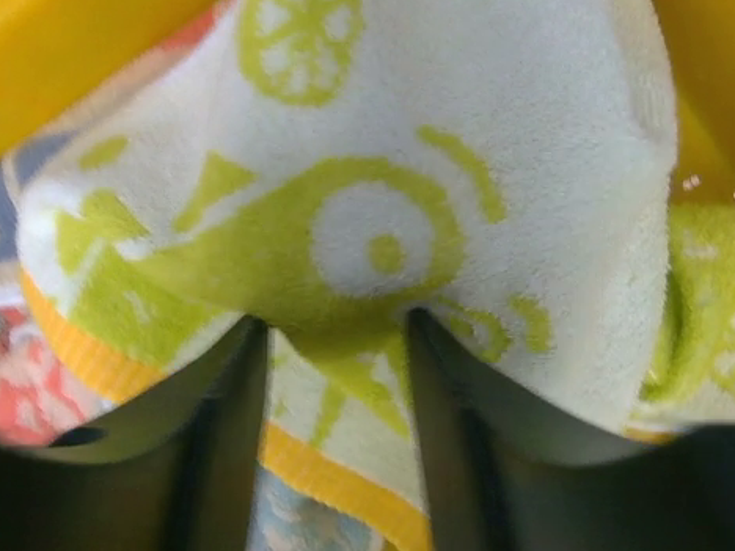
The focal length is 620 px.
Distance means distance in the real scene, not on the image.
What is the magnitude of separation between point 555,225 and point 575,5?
0.049m

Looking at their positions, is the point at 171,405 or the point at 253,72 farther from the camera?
the point at 253,72

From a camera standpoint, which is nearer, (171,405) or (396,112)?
(171,405)

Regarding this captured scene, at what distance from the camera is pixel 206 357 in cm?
11.1

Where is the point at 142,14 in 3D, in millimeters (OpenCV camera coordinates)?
(-67, -78, 176)

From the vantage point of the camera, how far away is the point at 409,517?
19.1 centimetres

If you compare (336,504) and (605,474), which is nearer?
(605,474)

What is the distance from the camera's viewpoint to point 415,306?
0.150 metres

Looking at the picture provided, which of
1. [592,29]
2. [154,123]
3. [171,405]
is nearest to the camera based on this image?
[171,405]

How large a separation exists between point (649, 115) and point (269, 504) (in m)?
0.155

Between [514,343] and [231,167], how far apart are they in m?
0.078

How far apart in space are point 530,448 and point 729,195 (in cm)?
15.4

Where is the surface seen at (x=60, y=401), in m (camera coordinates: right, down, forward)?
(-0.101, 0.041, 0.200)

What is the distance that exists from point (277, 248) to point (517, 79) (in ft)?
0.220

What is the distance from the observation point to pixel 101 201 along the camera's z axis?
0.485ft

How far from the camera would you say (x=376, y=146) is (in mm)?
140

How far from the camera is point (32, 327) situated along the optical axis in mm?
203

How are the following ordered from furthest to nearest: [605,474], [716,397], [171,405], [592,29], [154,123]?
[716,397] > [154,123] > [592,29] > [171,405] > [605,474]

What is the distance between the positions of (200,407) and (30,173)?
153 millimetres

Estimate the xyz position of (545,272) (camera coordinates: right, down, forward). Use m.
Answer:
(0.041, -0.001, 0.143)

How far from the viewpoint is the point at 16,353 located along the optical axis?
20.3 cm

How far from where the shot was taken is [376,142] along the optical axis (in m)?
0.140

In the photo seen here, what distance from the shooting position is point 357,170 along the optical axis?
142mm
